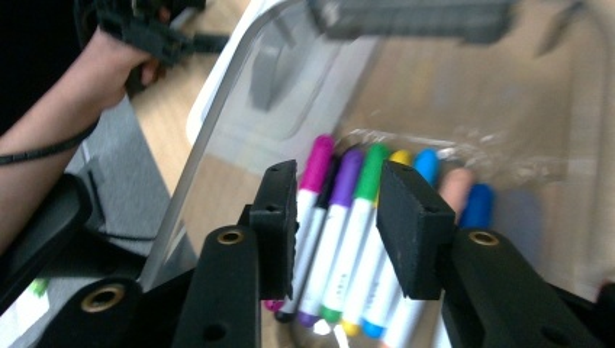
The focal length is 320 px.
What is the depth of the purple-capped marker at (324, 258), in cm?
23.8
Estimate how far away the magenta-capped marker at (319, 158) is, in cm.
26.5
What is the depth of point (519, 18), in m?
0.133
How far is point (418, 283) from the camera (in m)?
0.077
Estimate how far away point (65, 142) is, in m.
0.372
